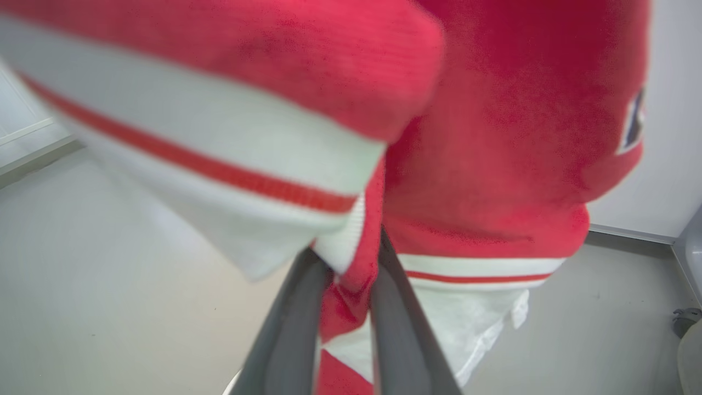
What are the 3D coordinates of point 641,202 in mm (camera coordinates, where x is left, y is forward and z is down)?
(-571, 489, 11)

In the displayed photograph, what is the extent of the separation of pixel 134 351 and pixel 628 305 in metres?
1.073

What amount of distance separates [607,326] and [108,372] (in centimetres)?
104.8

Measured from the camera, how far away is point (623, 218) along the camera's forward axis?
0.522 meters

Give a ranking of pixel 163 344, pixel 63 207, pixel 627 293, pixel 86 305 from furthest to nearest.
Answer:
pixel 63 207 > pixel 86 305 > pixel 163 344 > pixel 627 293

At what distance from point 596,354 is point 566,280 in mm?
156

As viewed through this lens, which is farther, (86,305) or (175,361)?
(86,305)

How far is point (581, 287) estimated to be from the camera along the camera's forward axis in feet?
1.786

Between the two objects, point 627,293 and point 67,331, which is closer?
point 627,293

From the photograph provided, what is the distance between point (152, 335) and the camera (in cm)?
63.4

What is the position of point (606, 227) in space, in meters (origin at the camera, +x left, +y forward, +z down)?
(-0.556, 0.549, 0.065)

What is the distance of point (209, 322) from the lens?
0.636 metres

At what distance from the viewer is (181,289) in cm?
73.2

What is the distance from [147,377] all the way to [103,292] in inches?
15.23

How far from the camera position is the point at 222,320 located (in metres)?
0.634

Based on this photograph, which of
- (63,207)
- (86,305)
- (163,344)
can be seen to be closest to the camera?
(163,344)

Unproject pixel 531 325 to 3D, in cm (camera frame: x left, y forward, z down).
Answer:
(-35.6, 50.6, 24.9)

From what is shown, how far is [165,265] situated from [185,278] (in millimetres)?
117

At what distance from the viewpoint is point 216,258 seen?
800mm

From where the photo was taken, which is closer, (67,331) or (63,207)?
(67,331)

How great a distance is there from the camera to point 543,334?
49.0cm

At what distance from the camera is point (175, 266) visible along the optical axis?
31.71 inches

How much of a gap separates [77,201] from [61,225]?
200 millimetres
